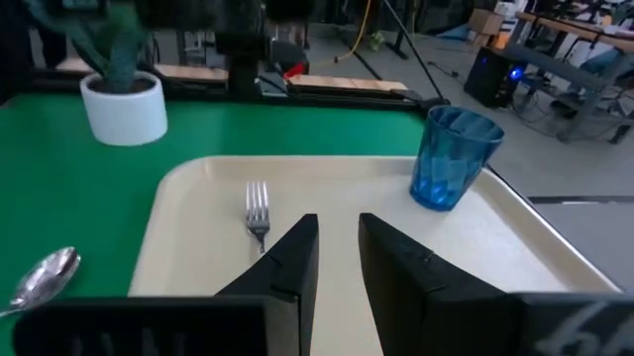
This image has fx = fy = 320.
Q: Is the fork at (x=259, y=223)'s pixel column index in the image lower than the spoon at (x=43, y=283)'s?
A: no
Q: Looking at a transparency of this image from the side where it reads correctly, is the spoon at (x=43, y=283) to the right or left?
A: left
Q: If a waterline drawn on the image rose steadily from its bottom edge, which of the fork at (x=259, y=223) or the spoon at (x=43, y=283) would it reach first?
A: the spoon
